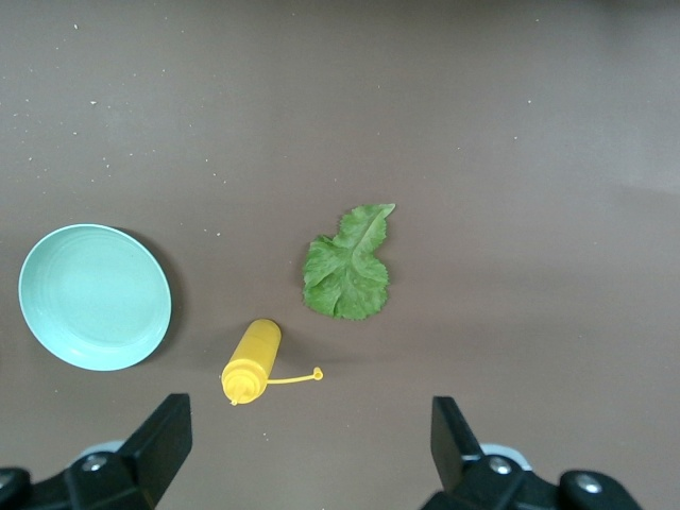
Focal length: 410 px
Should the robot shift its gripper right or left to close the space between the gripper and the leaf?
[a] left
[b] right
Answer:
b
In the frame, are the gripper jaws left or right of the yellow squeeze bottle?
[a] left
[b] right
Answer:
b
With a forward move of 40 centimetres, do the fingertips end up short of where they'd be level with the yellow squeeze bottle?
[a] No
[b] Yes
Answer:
a
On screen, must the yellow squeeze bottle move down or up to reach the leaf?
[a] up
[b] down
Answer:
a
